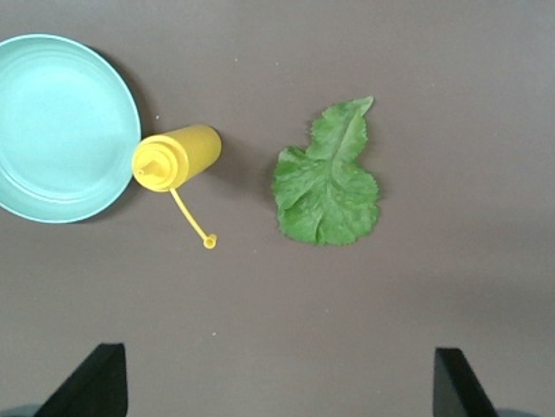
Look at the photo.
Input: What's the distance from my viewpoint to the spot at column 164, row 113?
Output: 571 millimetres
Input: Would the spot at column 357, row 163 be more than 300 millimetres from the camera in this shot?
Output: yes
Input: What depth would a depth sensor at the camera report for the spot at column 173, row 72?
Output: 559 millimetres
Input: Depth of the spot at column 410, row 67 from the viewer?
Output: 530 millimetres
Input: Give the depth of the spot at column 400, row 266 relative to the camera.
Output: 586 millimetres
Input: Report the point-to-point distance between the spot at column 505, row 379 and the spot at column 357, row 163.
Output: 309 millimetres
